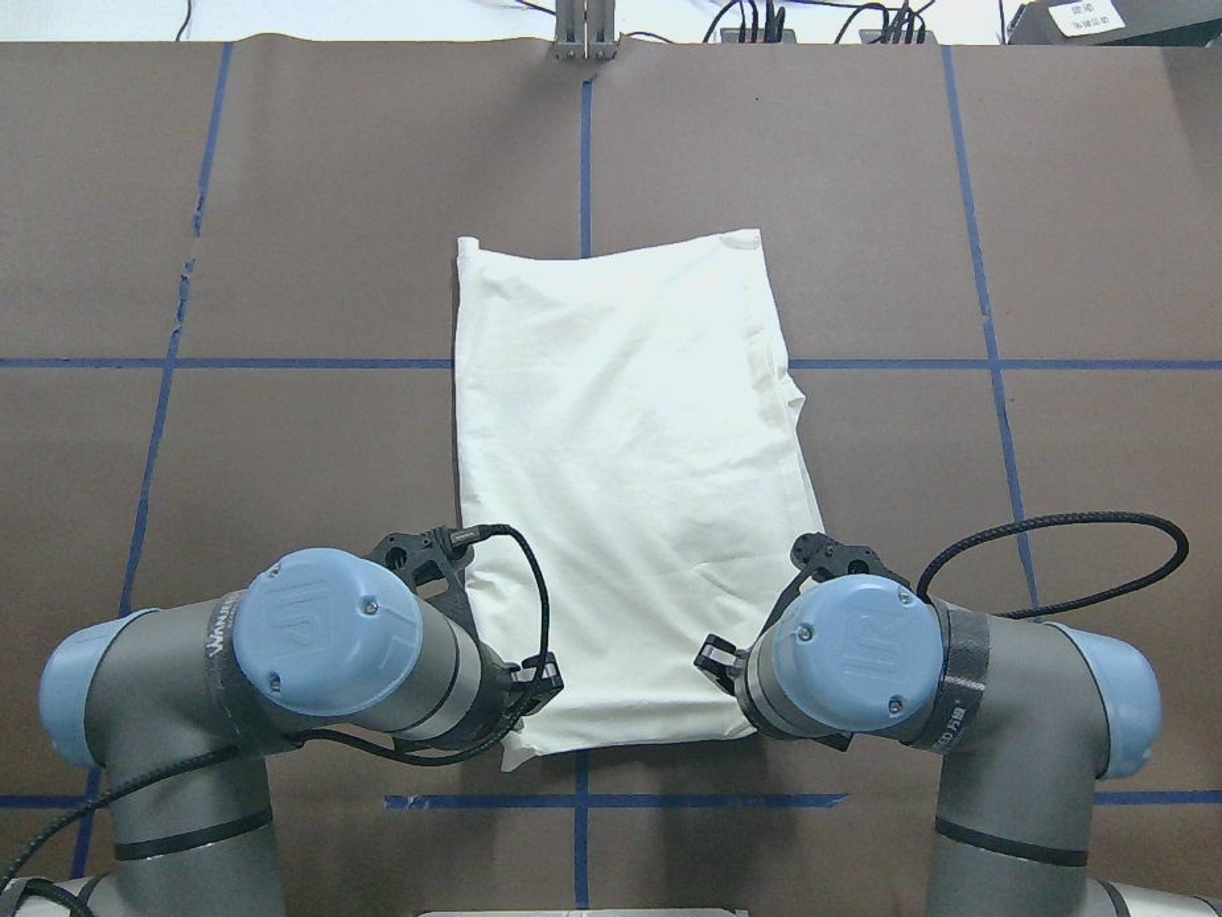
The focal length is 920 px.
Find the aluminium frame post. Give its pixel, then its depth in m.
(584, 31), 0.991 m
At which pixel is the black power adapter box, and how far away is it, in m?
(1057, 23), 1.105 m
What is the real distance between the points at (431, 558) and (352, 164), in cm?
56.2
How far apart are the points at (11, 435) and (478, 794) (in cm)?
55.0
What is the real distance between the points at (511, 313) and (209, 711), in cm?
53.1
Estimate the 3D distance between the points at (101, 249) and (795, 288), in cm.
70.4
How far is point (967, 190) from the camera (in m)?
0.98
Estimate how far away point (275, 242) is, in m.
0.94
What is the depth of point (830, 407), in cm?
88.8
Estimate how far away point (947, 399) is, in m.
0.89
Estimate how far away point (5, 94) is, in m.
1.00
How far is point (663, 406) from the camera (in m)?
0.88
